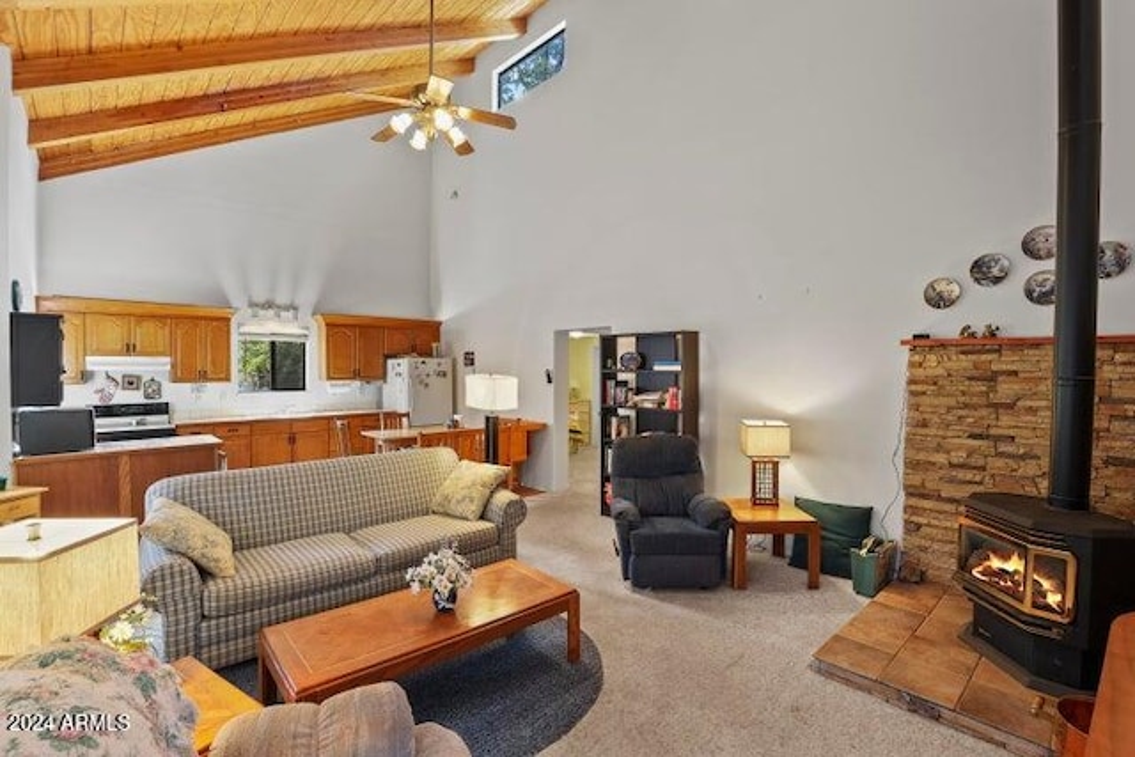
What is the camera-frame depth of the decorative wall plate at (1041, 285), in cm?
343.8
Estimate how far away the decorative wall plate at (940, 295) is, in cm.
384.4
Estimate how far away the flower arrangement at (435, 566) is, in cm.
263.9
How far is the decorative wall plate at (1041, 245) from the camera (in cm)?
344.1
